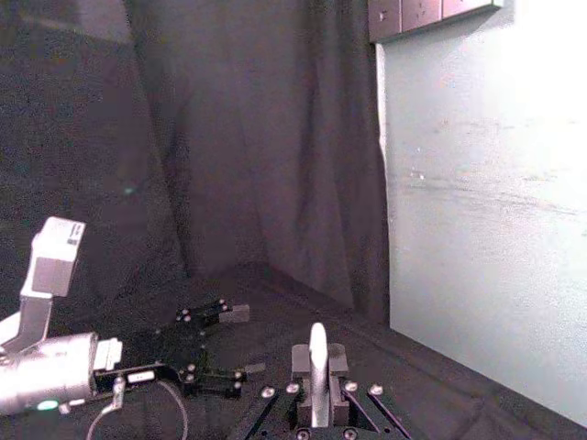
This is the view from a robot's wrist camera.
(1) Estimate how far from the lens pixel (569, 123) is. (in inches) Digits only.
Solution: 22.2
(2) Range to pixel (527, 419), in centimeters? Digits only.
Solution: 36.7
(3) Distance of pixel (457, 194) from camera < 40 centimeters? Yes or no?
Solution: No
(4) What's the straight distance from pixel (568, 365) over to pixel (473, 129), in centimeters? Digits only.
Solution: 46.0
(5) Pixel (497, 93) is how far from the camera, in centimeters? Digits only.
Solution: 63.6
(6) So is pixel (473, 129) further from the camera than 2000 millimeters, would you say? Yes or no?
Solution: No
